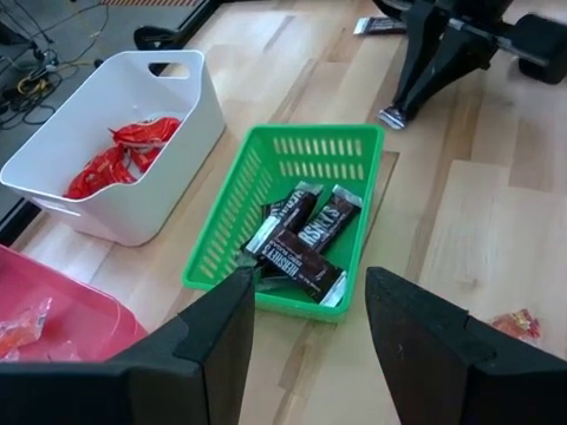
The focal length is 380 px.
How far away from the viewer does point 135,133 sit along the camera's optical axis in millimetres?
411

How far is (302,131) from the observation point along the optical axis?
1.020 ft

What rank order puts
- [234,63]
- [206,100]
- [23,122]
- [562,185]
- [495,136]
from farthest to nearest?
[23,122]
[234,63]
[206,100]
[495,136]
[562,185]

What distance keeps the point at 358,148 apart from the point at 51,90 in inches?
120.74

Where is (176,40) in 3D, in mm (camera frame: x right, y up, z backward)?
(-156, 251, -556)

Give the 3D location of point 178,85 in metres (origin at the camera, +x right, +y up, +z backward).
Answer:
(-0.118, 0.143, -0.428)

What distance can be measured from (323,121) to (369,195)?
16.5cm

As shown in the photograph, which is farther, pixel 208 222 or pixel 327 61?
pixel 327 61

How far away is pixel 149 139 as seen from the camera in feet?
1.346

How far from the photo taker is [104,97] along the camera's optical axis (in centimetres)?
42.4

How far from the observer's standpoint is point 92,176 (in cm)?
39.9

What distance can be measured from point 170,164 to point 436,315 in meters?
0.314

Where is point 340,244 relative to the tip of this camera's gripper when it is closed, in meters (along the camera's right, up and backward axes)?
(0.036, -0.005, -0.189)

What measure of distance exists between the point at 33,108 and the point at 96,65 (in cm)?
52.4

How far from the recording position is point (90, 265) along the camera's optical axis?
359 mm

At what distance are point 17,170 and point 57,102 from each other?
2651 millimetres

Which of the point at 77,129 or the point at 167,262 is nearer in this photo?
the point at 167,262

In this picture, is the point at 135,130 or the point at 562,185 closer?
the point at 562,185

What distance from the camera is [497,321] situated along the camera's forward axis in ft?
0.768

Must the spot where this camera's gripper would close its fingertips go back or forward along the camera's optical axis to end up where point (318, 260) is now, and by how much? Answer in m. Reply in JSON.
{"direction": "forward", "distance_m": 0.164}

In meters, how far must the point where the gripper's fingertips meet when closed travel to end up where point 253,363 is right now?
0.179

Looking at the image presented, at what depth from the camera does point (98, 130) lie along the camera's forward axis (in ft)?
1.383

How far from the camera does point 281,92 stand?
1.445 feet

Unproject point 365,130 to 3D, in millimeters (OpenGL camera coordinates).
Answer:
(62, 62, -291)

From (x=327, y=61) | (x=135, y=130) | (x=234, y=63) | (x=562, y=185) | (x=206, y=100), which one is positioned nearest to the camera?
(x=562, y=185)

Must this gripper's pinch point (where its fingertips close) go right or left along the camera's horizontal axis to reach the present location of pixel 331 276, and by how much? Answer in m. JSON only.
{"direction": "right", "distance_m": 0.026}

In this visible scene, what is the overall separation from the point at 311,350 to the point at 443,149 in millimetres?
204
